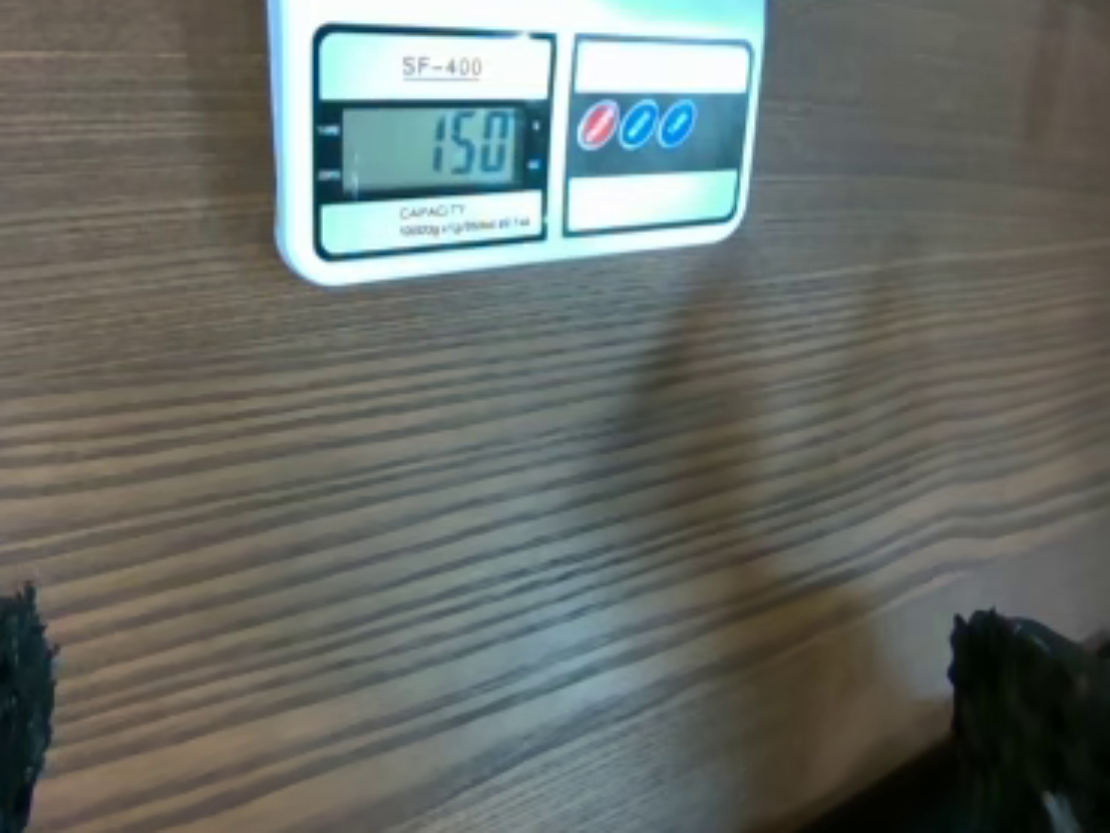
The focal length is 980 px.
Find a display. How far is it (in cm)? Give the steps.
Position in the image: (413, 145)
Opposite edges: (431, 109), (431, 187)
Span in the image = 187 − 109 = 78 px
Physical span ≈ 1.9 cm
Depth = focal length × physical span ÷ span in the image = 980 × 1.9 ÷ 78 = 23.9 cm
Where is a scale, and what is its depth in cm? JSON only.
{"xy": [512, 64], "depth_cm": 25.0}
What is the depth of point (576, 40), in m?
0.259
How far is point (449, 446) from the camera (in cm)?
28.0
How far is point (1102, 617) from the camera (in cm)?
52.1
